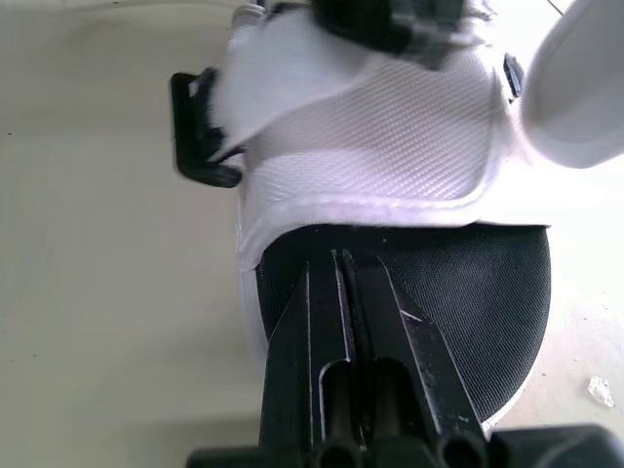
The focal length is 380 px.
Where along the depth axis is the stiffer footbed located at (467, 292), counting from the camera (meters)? It's 0.106 meters away.
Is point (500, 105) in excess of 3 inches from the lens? yes
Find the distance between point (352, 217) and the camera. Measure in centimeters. 8.2 centimeters or so.
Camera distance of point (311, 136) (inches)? About 3.5 inches from the camera.
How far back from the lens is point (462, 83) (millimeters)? I'd say 100 millimeters.
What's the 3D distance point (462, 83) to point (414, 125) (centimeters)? About 2.1 centimeters, straight-line.
